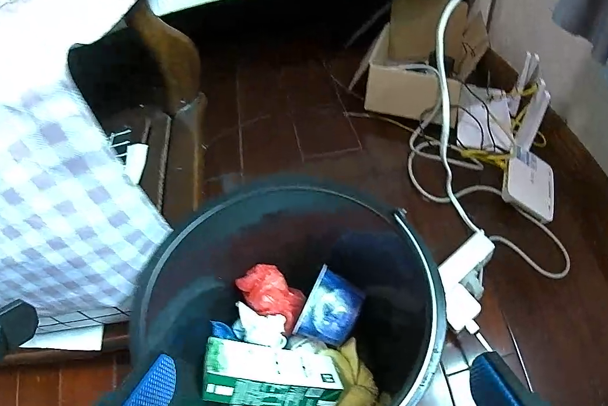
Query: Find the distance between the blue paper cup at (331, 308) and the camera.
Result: approx. 35.2 centimetres
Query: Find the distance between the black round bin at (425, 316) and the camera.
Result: approx. 25.4 centimetres
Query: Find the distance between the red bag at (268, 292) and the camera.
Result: approx. 36.6 centimetres
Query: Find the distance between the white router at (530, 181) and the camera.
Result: approx. 56.7 centimetres
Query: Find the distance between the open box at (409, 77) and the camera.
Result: approx. 63.6 centimetres
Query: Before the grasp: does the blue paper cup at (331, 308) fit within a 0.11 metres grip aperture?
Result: yes
